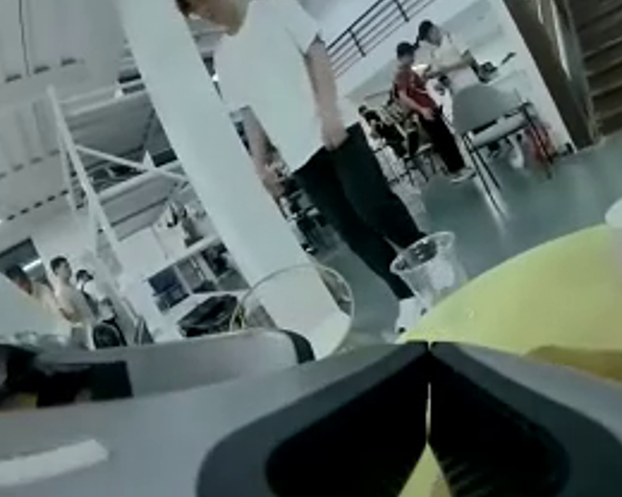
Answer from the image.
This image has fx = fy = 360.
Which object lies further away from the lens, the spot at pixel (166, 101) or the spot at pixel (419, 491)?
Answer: The spot at pixel (166, 101), it's more distant.
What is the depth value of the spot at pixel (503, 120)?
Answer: About 2.01 m.
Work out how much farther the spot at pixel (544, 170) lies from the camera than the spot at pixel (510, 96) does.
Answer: Estimated 0.29 m.
